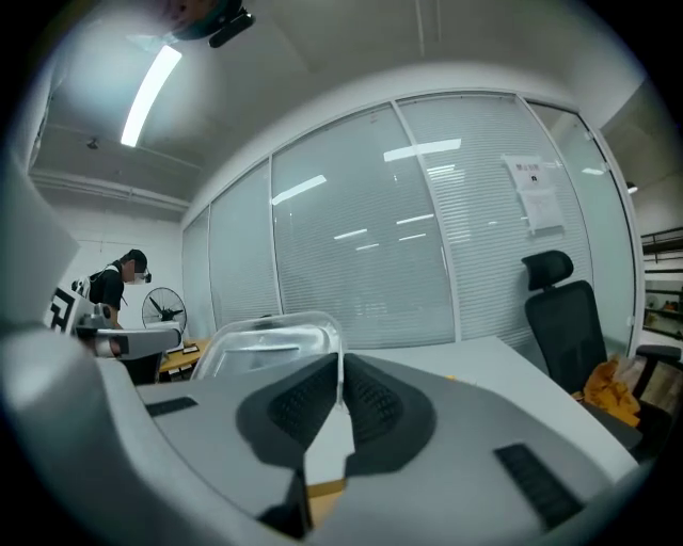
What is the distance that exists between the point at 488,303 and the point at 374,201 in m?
0.838

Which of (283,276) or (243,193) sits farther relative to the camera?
(243,193)

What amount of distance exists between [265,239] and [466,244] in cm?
134.2

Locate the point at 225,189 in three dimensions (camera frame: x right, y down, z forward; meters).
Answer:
(-1.326, -0.944, 1.439)

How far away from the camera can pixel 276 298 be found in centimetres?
111.9

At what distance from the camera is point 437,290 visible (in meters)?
0.758

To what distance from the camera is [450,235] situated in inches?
28.86

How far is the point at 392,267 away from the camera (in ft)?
2.770

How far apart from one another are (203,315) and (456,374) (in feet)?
8.075

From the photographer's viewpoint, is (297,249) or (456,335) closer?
(456,335)

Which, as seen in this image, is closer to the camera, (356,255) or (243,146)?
(356,255)

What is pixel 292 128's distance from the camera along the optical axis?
114.2 cm

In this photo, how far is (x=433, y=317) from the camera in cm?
75.9

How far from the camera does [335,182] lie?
0.971m

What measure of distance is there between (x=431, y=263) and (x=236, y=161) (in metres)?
2.201

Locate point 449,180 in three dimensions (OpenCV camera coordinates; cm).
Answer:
(58.5, -51.6, 72.6)

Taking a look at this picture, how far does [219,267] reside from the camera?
1432 millimetres
